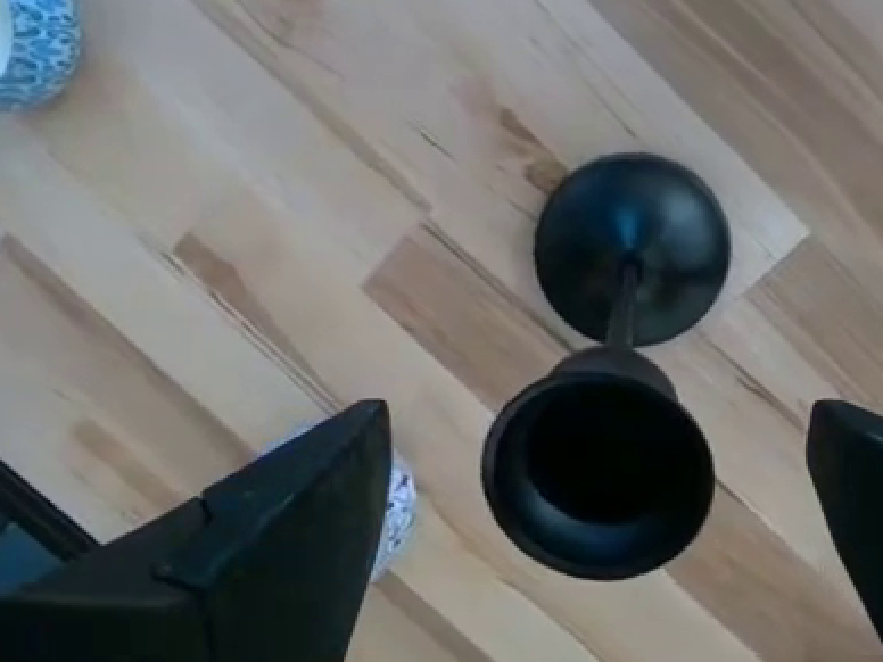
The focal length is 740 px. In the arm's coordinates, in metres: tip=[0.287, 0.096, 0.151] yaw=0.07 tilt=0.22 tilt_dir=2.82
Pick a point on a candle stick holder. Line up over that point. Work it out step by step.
Candle stick holder: at (599, 456)
Where the gripper would land: (615, 429)
Offset right in the image: about -0.002 m
Offset up in the image: about -0.004 m
Image right, in the arm's axes = (cos(yaw), sin(yaw)) = (cos(0.07), sin(0.07)) = (0.998, 0.070)
Image up, in the arm's axes = (-sin(yaw), cos(yaw)) = (-0.070, 0.998)
Move = offset right * image right + offset up * image up = -0.002 * (0.998, 0.070) + (-0.004) * (-0.070, 0.998) = (-0.002, -0.004) m
Target = tip + move = (0.287, 0.096) + (-0.002, -0.004) = (0.285, 0.092) m
Length of the move = sqrt((-0.002)^2 + (-0.004)^2) = 0.004 m
Lined up to begin with (within 0.02 m)? 0.004 < 0.02, so yes
